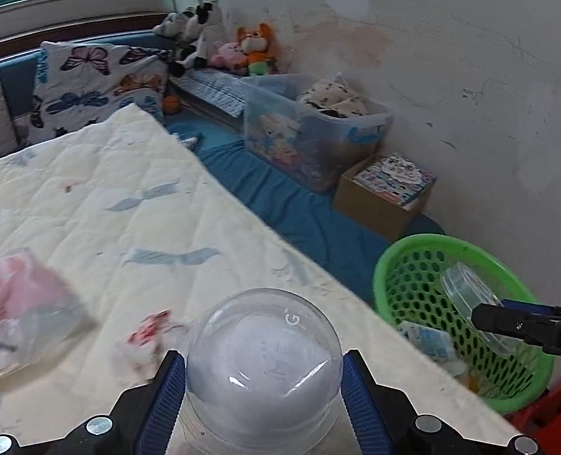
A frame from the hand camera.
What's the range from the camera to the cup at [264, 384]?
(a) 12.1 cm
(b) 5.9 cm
(a)
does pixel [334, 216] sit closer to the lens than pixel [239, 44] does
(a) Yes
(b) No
(a)
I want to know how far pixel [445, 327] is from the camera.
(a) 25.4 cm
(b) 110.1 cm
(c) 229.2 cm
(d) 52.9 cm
(d)
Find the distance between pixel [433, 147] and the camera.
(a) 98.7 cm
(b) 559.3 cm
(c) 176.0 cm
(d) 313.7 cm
(a)
